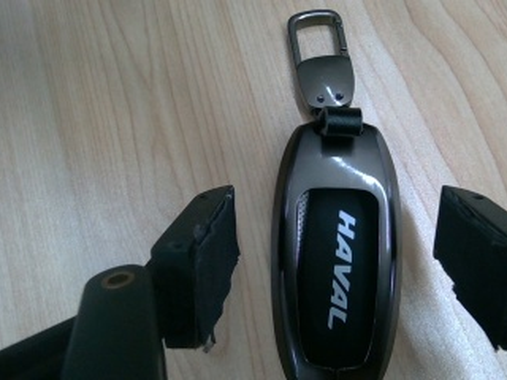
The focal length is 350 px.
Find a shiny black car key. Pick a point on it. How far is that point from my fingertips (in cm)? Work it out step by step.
Where the fingertips would meet: at (333, 216), depth ≈ 11.2 cm
Shiny black car key: at (336, 228), depth ≈ 11.3 cm
Ahead = object depth − fingertip depth = 11.3 − 11.2 = 0.1 cm
Right of the fingertips ≈ 0.1 cm
Down from the fingertips ≈ 0.4 cm
Distance = √(ahead² + right² + down²) = √(0.1² + 0.1² + 0.4²) = 0.4 cm
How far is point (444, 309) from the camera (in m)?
0.12
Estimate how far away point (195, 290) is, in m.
0.07
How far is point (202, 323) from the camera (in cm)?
7.0
